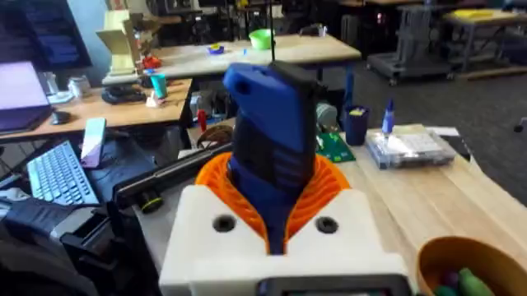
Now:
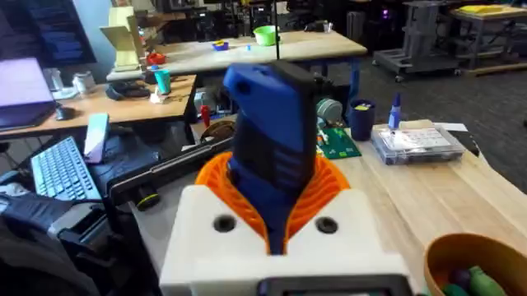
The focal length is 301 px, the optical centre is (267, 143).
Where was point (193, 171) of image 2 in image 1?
[191, 176]
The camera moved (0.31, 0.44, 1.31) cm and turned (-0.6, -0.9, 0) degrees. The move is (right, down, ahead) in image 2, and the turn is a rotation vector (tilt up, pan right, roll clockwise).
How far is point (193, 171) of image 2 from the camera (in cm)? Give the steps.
Match in image 1: (191, 176)
Lens distortion: small
With the camera's turn undone = (191, 176) rotated by (0.6, 0.9, 0) degrees = (196, 173)
Parallax in x = 196 - 193 = 3 px, too small to triangulate
Estimated depth ≈ 53.2 cm
